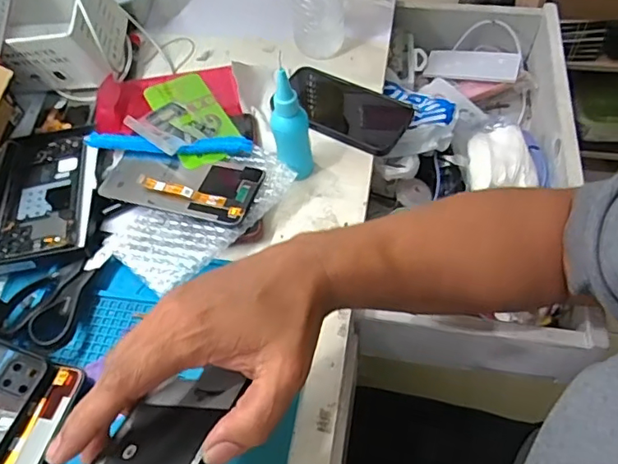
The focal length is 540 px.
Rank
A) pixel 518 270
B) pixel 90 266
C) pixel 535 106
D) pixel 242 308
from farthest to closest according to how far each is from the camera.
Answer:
pixel 535 106 > pixel 90 266 > pixel 518 270 > pixel 242 308

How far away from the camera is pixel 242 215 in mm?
494

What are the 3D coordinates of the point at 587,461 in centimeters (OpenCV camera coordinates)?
(15.4, 12.7, 29.8)

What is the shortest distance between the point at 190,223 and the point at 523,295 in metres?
0.293

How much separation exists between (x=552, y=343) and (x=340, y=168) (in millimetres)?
255

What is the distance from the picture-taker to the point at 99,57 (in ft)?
1.945

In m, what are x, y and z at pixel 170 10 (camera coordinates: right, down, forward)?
(-0.187, -0.299, 0.726)

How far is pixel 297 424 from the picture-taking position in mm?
407

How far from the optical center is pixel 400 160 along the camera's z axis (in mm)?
597

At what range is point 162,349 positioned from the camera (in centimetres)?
28.3

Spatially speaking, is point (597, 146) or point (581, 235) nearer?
point (581, 235)

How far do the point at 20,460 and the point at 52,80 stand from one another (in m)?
0.434

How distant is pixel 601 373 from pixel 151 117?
0.482 m

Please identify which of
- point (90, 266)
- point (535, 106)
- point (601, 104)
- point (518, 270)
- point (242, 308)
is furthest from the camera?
point (601, 104)

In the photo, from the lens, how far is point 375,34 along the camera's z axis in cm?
67.0

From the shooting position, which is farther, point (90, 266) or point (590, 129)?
point (590, 129)

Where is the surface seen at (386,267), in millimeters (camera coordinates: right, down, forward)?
(51, 24, 354)

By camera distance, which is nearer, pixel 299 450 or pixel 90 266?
pixel 299 450

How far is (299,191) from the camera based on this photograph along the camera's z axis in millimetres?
538

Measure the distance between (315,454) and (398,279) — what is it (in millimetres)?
147

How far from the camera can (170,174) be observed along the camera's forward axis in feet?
1.852

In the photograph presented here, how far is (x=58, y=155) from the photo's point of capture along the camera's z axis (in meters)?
0.587

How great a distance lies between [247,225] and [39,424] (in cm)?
22.8
